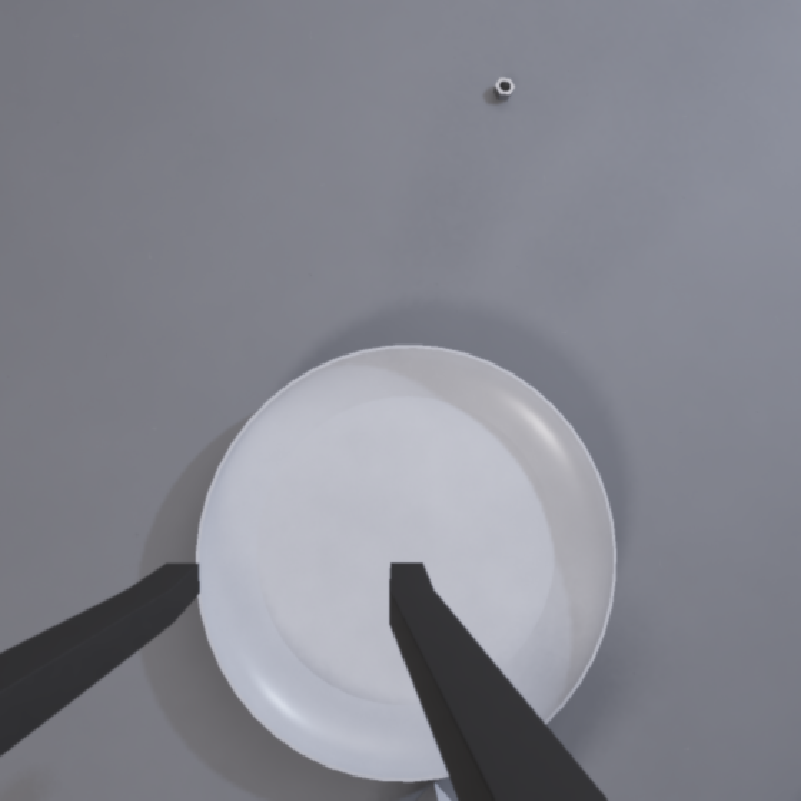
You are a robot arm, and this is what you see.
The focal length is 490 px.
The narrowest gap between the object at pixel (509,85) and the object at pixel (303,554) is 0.155m.
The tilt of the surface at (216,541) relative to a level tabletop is 44°.
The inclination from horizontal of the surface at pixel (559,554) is 22°.
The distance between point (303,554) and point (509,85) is 0.274m.
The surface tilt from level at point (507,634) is 0°.
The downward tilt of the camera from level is 81°.
